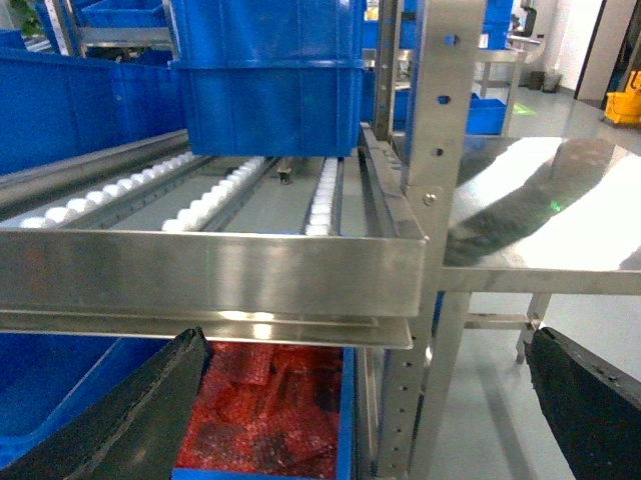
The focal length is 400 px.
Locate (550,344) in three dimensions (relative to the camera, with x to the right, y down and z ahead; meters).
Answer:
(0.051, 0.022, 0.093)

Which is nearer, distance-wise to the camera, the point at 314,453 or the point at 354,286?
the point at 354,286

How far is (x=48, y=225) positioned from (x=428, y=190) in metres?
0.391

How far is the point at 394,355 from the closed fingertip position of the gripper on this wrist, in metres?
0.482

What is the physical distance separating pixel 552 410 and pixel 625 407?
0.020 metres

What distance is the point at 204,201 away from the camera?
48.2 centimetres

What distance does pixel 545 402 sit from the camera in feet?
0.308

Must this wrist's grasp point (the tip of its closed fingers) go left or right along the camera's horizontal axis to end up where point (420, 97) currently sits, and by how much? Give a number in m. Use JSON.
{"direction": "right", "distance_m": 0.074}

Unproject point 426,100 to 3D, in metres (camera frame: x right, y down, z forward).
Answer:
(0.089, -0.134, 0.363)

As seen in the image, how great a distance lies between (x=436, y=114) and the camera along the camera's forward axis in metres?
0.370

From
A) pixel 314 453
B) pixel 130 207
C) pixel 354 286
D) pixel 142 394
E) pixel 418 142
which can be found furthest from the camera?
pixel 314 453

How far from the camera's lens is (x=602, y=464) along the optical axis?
78 millimetres

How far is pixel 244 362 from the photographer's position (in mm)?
869

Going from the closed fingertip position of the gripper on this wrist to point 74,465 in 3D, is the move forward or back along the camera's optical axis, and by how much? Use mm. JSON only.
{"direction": "back", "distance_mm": 42}

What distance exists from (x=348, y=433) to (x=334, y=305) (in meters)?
0.385

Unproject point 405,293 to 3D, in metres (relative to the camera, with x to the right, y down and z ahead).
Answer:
(0.060, 0.035, 0.314)

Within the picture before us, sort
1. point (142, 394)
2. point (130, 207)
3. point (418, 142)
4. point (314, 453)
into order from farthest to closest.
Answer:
point (314, 453)
point (130, 207)
point (418, 142)
point (142, 394)

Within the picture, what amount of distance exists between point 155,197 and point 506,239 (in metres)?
0.531

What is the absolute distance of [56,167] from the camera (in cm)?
54.6

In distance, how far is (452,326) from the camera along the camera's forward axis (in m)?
0.577

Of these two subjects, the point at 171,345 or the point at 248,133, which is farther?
the point at 248,133

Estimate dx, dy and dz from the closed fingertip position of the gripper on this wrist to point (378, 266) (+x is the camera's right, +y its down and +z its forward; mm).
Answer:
(29, -9, 206)

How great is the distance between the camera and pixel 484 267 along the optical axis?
0.512 m

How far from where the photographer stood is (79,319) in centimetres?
34.7

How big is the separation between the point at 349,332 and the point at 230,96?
55.8cm

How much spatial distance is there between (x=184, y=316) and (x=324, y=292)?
126mm

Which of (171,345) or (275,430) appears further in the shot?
(275,430)
